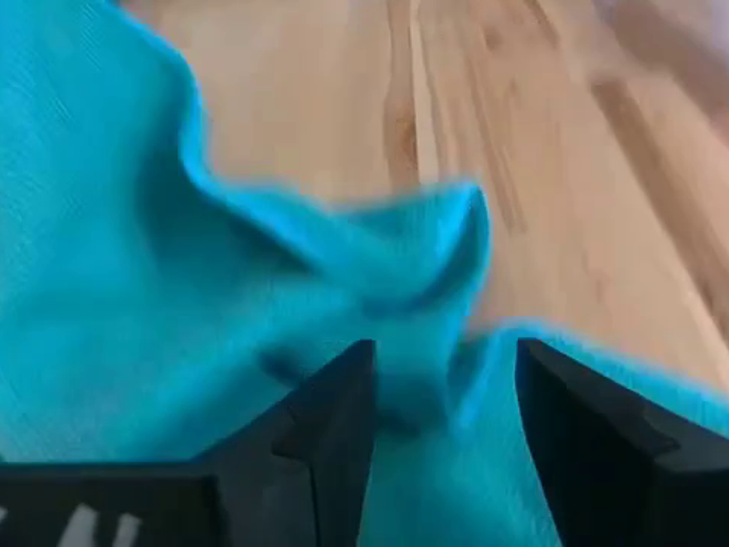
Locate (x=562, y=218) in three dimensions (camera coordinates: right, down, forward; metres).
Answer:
(0.078, -0.022, 0.189)

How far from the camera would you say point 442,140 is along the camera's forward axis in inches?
9.29

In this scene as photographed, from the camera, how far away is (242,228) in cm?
18.0

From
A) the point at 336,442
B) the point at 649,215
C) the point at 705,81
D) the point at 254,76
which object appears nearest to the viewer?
the point at 336,442

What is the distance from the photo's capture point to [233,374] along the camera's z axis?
0.14m

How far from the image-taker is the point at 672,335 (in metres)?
0.15

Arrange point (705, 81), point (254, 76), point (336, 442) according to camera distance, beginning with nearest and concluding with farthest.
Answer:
point (336, 442), point (705, 81), point (254, 76)

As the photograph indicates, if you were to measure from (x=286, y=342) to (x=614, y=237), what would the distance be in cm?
12.5

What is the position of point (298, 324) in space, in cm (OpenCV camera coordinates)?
(-2.0, 1.6, 15.4)

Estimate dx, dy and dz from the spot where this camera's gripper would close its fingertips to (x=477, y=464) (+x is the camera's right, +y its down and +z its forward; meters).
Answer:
(0.011, 0.030, 0.016)

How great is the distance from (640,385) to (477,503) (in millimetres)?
58

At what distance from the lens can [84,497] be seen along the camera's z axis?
37 mm

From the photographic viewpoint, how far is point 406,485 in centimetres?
12.3

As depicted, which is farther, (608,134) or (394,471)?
(608,134)

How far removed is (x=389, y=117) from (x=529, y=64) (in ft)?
0.31

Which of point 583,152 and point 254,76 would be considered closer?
point 583,152

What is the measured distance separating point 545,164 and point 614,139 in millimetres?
39

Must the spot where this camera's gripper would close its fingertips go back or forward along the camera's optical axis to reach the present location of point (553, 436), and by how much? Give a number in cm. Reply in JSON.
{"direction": "back", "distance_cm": 2.6}

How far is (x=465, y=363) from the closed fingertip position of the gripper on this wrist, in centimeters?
4.1

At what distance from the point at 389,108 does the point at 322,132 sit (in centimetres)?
3.9

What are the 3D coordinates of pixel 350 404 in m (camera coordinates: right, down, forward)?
(-0.002, 0.020, 0.076)

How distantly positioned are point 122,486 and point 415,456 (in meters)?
0.10

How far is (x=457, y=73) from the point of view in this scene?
28.1 cm

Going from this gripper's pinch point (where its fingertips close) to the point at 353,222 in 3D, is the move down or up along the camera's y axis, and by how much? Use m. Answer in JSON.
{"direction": "up", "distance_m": 0.038}

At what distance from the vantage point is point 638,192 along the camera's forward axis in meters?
0.19

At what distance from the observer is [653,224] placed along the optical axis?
0.18 metres

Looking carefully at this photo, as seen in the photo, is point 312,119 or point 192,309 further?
point 312,119
